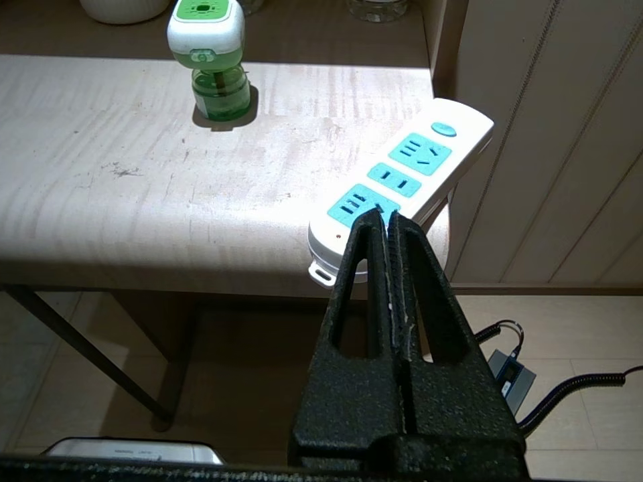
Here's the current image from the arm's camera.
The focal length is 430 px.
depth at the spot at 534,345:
100 cm.
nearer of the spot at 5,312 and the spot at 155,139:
The spot at 155,139.
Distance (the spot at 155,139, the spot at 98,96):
9 cm.
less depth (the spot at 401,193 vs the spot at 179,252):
The spot at 401,193.
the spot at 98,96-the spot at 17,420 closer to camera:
The spot at 98,96.
